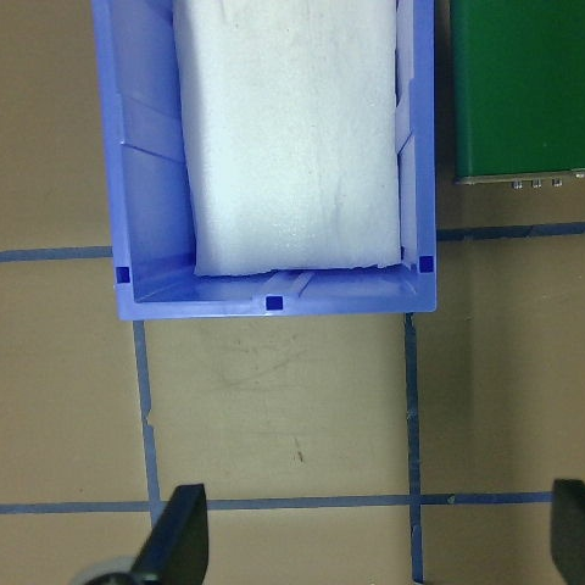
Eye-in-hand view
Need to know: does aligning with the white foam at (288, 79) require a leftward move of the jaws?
Yes.
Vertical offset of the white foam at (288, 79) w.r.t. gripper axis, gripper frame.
Shift 19.1 centimetres up to line up.
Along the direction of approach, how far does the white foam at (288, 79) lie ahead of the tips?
I'd say 29.8 centimetres.
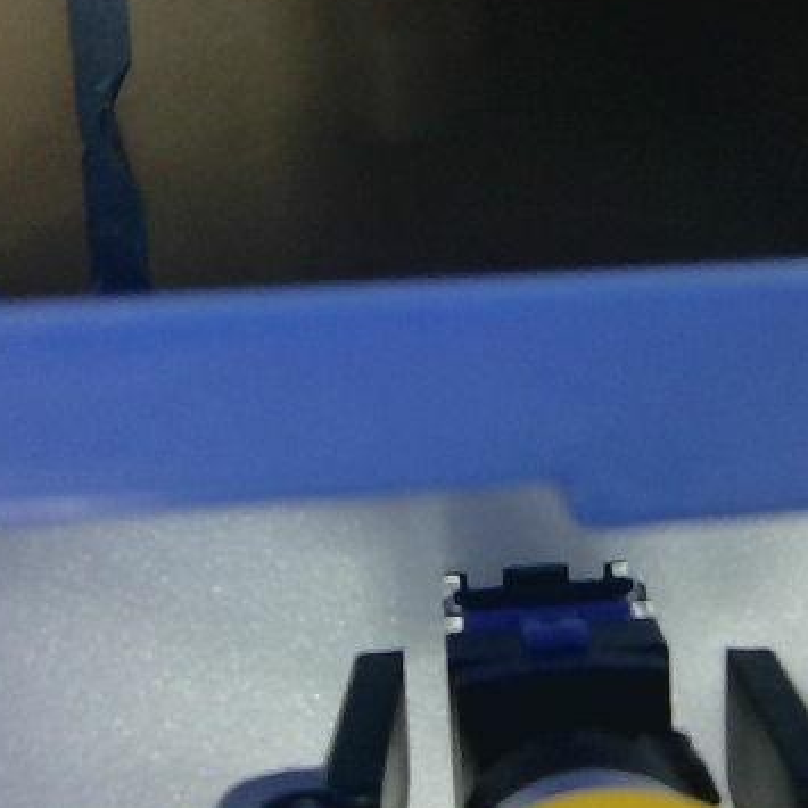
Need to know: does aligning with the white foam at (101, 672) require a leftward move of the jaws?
Yes.
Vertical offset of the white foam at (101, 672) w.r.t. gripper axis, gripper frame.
Shift 0.1 centimetres up to line up.
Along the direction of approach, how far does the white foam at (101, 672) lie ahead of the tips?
I'd say 1.1 centimetres.
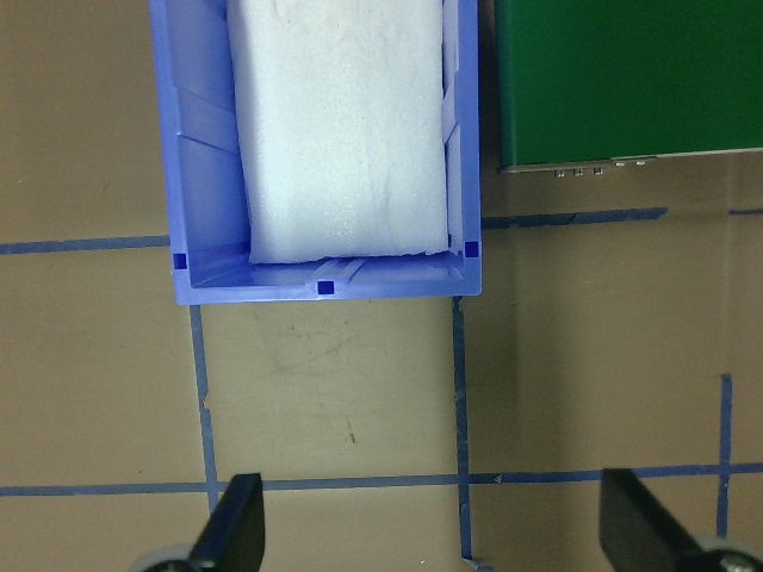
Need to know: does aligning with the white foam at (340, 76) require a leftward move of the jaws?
Yes.
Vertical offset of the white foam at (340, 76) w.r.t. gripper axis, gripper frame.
Shift 19.3 centimetres up to line up.
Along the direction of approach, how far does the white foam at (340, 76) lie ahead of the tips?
I'd say 30.4 centimetres.
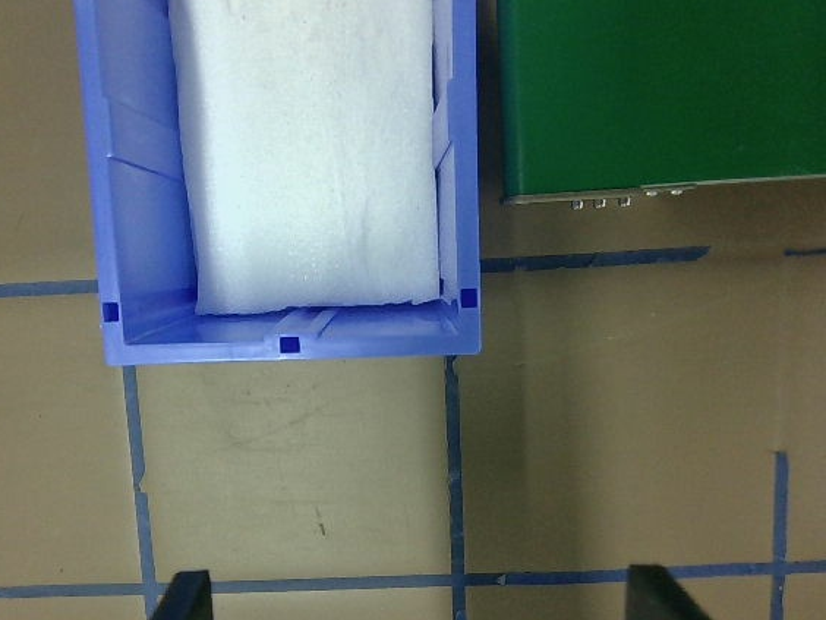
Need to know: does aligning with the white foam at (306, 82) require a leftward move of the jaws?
Yes.
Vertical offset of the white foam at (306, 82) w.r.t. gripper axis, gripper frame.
Shift 19.3 centimetres up to line up.
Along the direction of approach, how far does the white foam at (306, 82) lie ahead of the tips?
I'd say 30.5 centimetres.
